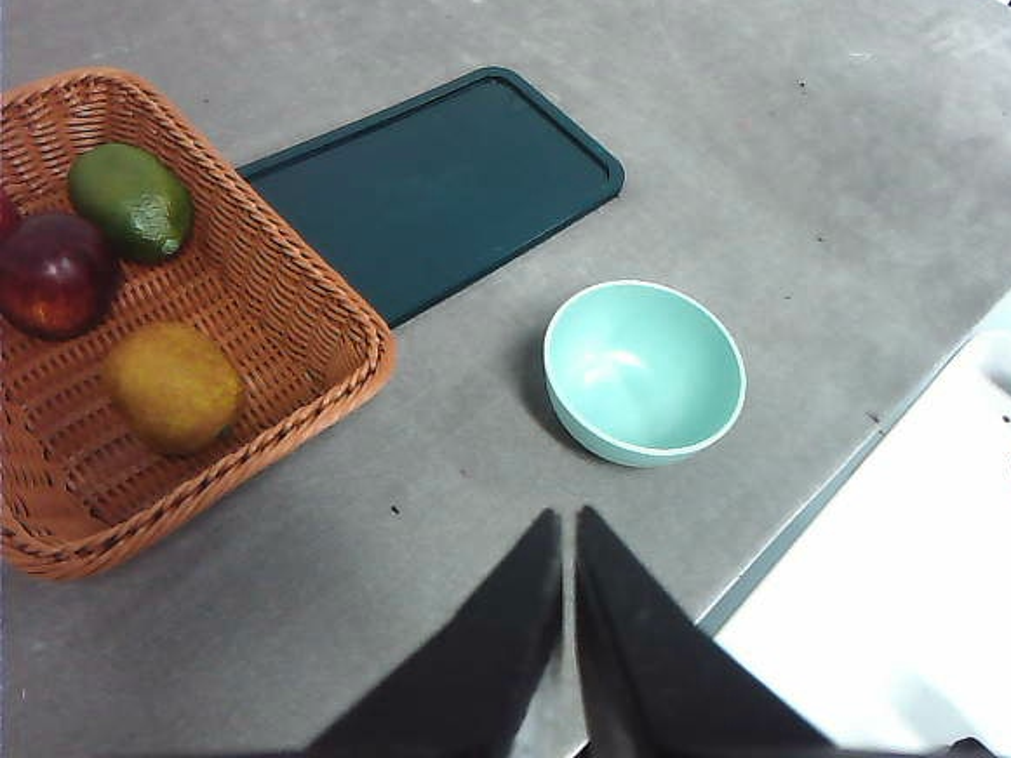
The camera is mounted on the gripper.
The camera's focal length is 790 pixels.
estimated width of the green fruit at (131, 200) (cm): 5.0
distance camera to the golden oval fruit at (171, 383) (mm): 391
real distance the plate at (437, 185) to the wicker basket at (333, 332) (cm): 17.8
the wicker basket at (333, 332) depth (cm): 43.6
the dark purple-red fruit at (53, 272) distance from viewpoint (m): 0.404
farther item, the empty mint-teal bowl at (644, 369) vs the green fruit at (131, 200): empty mint-teal bowl
